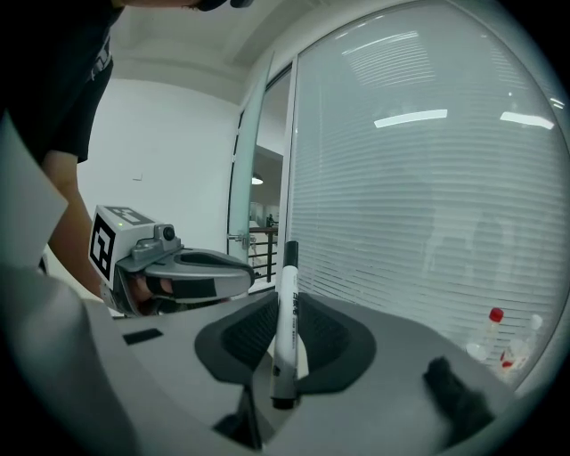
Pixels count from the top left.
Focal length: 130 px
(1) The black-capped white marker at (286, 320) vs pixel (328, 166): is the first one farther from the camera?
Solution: no
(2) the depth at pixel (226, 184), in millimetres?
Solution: 1314 millimetres
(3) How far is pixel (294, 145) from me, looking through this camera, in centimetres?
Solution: 60.7 centimetres
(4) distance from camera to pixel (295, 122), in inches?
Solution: 23.6 inches
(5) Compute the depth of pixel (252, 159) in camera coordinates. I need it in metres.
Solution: 0.558 metres
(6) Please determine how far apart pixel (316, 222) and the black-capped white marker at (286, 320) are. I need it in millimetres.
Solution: 459 millimetres
